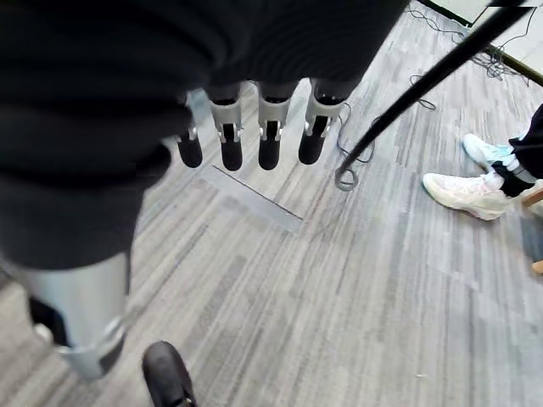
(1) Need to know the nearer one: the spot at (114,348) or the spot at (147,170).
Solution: Pretty sure it's the spot at (147,170).
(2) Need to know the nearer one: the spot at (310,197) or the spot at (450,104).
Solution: Pretty sure it's the spot at (310,197).
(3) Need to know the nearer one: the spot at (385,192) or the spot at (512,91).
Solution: Pretty sure it's the spot at (385,192).
